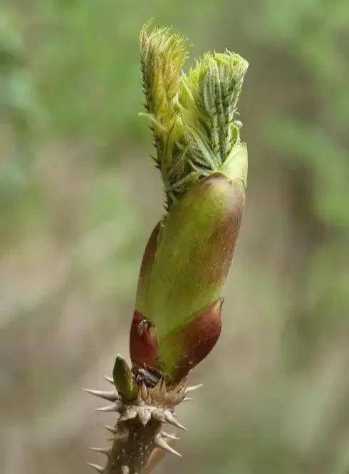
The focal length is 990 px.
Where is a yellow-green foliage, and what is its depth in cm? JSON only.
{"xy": [190, 108], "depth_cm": 22.8}
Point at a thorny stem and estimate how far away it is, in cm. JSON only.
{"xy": [133, 449], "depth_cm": 25.2}
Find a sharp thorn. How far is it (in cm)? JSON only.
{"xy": [103, 394], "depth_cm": 25.5}
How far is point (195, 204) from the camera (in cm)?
22.9
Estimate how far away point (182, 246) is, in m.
0.232
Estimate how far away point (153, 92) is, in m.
0.227
